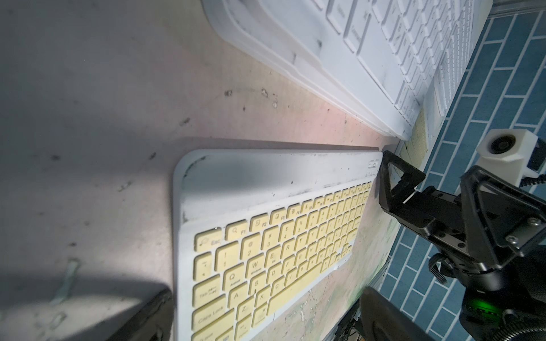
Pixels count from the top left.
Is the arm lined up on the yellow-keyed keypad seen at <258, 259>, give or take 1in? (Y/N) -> Y
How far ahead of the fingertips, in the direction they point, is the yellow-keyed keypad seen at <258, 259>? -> That'd be 27mm.
